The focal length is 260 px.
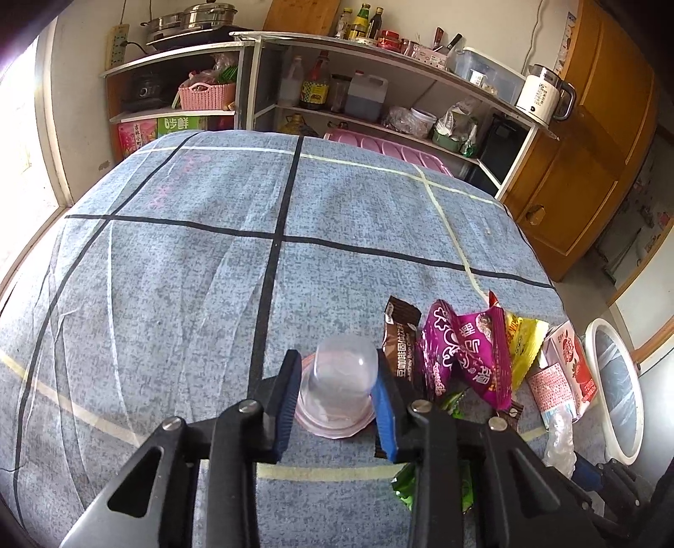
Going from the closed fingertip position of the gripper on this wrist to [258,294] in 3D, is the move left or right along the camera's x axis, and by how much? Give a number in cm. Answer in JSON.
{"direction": "left", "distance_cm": 4.5}

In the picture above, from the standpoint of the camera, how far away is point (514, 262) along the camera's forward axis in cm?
24.2

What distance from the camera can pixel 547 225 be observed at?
0.98 m

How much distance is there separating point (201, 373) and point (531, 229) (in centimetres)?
146.5

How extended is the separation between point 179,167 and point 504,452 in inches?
13.29

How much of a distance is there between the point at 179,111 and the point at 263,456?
1.09m

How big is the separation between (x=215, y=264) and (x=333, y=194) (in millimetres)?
135

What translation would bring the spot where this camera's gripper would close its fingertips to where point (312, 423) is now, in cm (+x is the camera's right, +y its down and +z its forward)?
(-0.9, 2.8, -1.9)

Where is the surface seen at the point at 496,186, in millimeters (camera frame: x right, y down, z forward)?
(688, -437, 877)

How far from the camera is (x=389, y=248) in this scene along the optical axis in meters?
0.21

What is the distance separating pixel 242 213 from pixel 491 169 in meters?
1.20

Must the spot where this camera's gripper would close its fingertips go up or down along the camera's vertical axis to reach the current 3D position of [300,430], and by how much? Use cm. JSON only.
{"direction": "down", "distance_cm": 3.2}

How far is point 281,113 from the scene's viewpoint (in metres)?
0.99

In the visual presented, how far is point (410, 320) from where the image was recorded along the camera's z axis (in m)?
0.15

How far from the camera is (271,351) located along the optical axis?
132mm

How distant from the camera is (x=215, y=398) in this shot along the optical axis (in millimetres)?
109

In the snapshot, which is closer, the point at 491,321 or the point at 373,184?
the point at 491,321

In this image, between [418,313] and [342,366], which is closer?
[342,366]

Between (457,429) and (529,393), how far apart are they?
0.13 metres

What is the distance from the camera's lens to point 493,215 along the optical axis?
29.9 centimetres

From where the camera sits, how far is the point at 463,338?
11.9 cm

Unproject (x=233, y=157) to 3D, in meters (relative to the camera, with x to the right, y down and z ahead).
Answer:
(-0.115, -0.153, 0.255)

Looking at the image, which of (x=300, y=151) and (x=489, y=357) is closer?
(x=489, y=357)

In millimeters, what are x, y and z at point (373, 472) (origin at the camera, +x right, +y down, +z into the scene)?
(19, 89, 102)

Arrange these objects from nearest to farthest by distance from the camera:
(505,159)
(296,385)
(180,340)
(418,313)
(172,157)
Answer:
(296,385), (180,340), (418,313), (172,157), (505,159)

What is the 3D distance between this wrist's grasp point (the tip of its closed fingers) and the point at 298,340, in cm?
2.2

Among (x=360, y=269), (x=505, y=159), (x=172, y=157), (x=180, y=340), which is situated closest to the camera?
(x=180, y=340)
